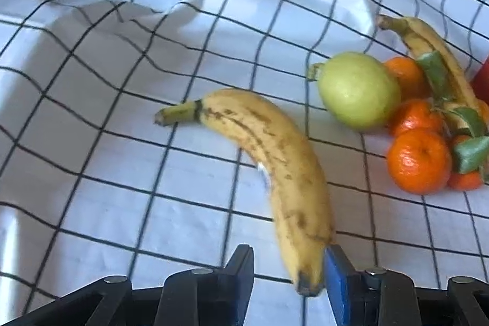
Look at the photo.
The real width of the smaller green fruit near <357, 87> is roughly 5.5 centimeters.
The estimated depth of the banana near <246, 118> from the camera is 24.8 centimeters.
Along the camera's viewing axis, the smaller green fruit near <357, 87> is 28.2 centimeters out.
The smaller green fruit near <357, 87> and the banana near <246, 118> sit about 8.9 centimeters from each other.
